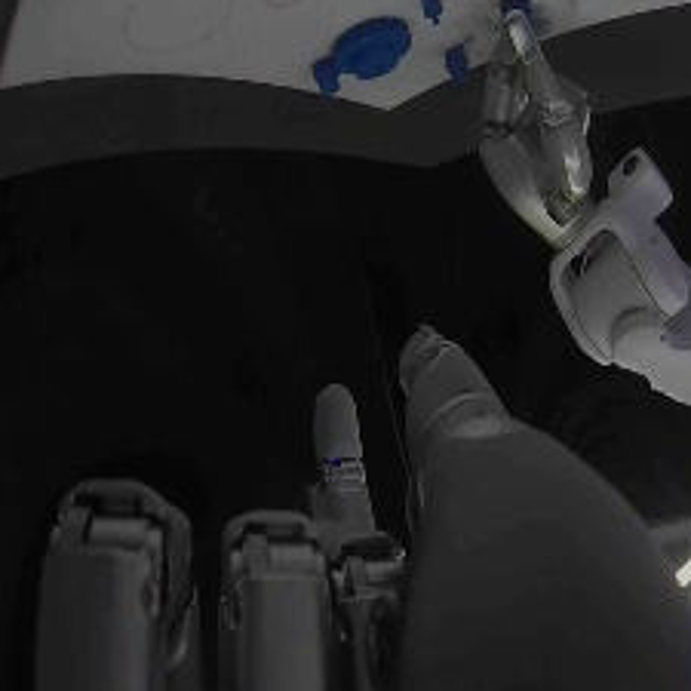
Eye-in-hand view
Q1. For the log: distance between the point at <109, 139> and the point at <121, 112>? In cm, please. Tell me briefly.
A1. approx 3.6 cm

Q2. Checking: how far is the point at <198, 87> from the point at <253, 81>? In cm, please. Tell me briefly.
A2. Just about 4.7 cm.

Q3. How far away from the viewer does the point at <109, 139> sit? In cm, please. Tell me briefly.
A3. Estimated at 31.3 cm.

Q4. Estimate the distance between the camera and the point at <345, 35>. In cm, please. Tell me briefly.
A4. Somewhere near 30.0 cm.

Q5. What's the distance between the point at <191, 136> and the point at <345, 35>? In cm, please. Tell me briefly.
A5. 16.6 cm

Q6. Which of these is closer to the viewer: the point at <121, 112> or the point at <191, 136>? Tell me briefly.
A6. Looks like the point at <121, 112>.

